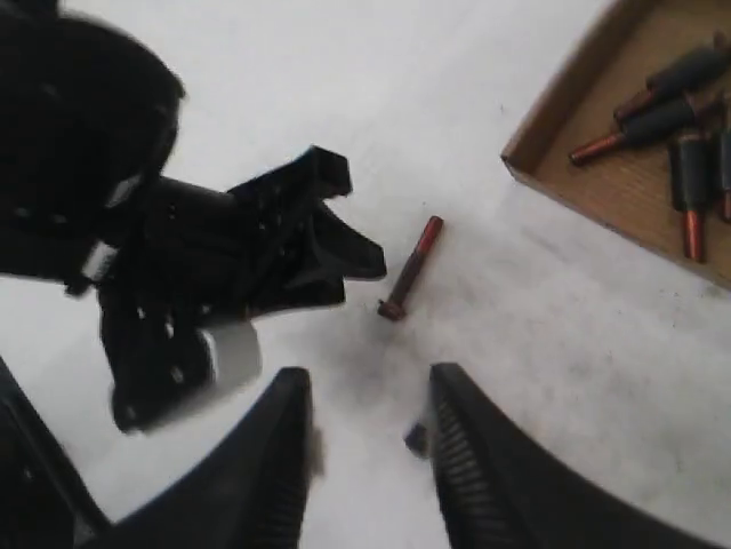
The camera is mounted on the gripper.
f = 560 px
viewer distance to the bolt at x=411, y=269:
14 inches
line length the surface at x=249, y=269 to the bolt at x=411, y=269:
5 inches
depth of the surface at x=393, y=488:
14 inches
